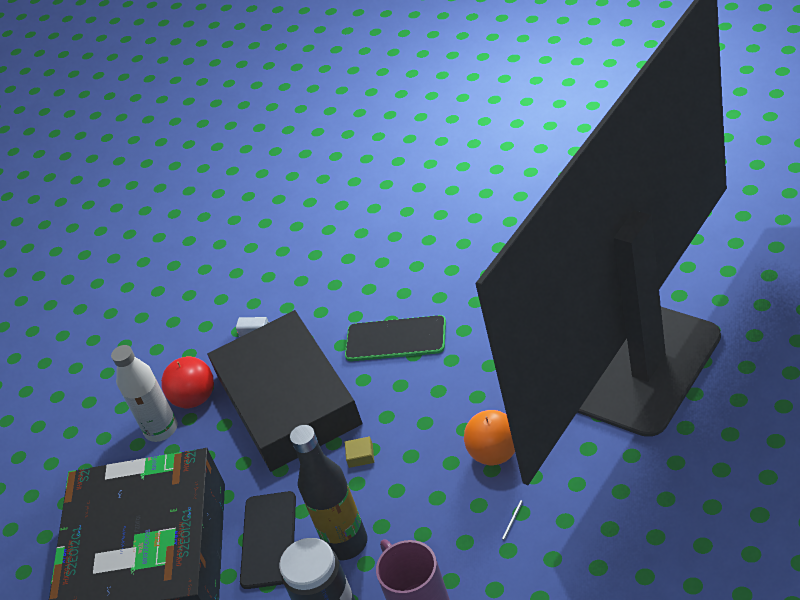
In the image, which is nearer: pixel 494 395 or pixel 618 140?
pixel 618 140

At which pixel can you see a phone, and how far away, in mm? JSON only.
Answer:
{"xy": [396, 338], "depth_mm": 2076}

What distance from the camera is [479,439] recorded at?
1.842m

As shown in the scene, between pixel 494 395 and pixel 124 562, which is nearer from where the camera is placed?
pixel 124 562

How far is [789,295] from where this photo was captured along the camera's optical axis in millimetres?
1987

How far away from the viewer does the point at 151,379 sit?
1.973 metres

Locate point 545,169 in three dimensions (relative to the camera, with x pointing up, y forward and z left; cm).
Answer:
(21.6, 228.5, -24.1)

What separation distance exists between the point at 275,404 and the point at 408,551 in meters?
0.352

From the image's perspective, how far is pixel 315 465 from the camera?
1707 millimetres

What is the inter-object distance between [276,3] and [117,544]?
1360mm

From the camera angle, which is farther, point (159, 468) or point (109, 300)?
point (109, 300)

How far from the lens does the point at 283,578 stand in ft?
5.505

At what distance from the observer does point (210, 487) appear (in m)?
1.879

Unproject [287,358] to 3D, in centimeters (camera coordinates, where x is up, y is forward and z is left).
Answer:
(-8.6, 202.9, 16.5)

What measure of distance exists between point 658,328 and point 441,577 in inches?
18.43

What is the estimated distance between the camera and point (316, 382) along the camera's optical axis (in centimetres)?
198.4

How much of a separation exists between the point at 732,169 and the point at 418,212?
508 mm

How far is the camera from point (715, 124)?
192.7 centimetres
